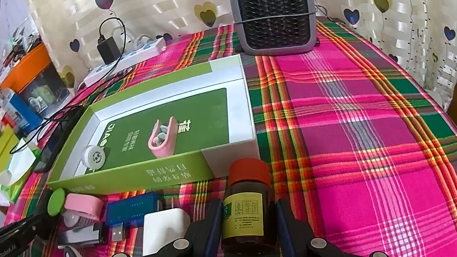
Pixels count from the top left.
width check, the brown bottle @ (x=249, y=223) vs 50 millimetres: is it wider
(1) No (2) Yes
(1)
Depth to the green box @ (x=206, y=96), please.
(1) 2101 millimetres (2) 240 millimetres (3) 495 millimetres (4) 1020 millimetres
(2)
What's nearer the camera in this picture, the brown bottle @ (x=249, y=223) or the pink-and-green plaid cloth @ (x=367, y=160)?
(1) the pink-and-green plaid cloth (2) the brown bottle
(2)
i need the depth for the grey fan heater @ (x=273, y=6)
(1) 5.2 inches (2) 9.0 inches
(2)
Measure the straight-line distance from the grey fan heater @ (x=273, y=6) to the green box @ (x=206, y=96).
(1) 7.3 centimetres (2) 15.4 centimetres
(2)
